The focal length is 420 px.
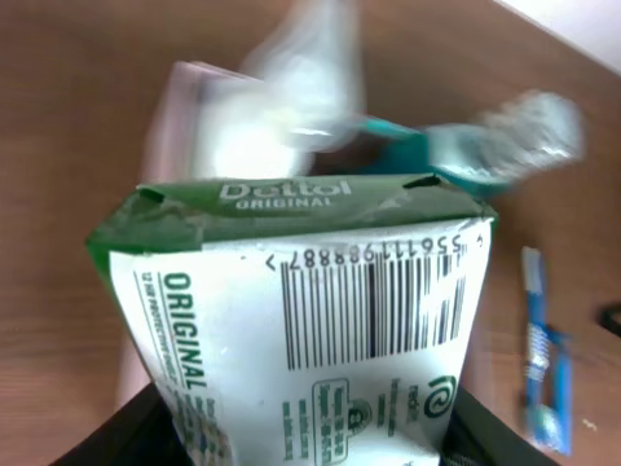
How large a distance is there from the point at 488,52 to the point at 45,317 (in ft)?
1.657

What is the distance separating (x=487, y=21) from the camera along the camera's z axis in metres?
0.497

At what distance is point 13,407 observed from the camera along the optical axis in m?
0.214

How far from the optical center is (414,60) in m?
0.420

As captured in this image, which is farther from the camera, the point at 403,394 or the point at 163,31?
the point at 163,31

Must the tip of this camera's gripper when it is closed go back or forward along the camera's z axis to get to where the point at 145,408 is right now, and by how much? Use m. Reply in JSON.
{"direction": "back", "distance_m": 0.025}

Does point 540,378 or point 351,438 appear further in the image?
point 540,378

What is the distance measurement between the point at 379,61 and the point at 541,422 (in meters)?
0.365

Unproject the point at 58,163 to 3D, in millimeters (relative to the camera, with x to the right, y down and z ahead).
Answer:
(-150, -41, 247)

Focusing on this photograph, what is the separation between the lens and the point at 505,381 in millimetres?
390

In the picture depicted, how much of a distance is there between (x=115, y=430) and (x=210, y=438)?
0.014m

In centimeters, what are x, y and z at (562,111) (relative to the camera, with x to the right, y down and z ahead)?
(11.1, -5.3, 18.5)

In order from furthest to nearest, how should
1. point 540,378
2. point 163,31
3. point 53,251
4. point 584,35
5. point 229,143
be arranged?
point 584,35, point 540,378, point 163,31, point 53,251, point 229,143

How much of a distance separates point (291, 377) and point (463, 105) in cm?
44.4

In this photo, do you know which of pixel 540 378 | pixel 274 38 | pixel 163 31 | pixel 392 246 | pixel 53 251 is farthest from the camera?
pixel 540 378

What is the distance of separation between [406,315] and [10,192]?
0.832 ft

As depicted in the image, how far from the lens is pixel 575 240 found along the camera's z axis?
491 millimetres

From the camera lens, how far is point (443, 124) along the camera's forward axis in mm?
421

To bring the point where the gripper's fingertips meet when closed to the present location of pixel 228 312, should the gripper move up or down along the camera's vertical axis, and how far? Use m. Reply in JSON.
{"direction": "up", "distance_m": 0.023}

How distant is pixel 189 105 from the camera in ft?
0.642

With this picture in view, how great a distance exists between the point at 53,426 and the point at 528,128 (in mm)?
280

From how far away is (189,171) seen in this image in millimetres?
186

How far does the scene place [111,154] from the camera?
0.863 ft

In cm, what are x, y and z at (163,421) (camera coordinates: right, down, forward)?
(-2.4, 3.1, 6.8)

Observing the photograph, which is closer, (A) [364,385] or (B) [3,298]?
(A) [364,385]

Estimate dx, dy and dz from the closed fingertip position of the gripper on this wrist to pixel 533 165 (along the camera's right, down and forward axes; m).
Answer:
(0.103, -0.065, 0.096)

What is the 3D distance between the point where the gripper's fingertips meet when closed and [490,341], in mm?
347
